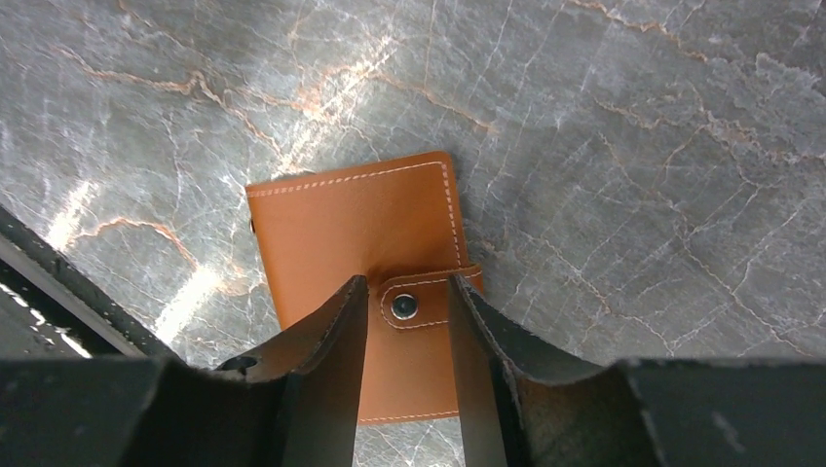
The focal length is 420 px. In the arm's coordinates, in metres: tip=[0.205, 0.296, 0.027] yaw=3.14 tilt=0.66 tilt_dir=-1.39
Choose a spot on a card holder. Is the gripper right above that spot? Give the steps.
Card holder: pixel (365, 219)
Spot straight below the gripper: (407, 282)
Error right in the picture ≈ -0.015 m
Error up in the picture ≈ 0.022 m
Picture right, in the arm's axes = (cos(yaw), sin(yaw)) = (cos(3.14), sin(3.14)) = (-1.000, 0.002)
Picture up, in the arm's axes = (-sin(yaw), cos(yaw)) = (-0.002, -1.000)
Move = error right × picture right + error up × picture up = -0.015 × (-1.000, 0.002) + 0.022 × (-0.002, -1.000) = (0.015, -0.022) m
Target = tip + move = (0.205, 0.296) + (0.015, -0.022) = (0.220, 0.274) m
Distance to move = √(0.015² + (-0.022)²) = 0.027 m
Lined up (within 0.02 m)? 0.027 ≥ 0.02, so no
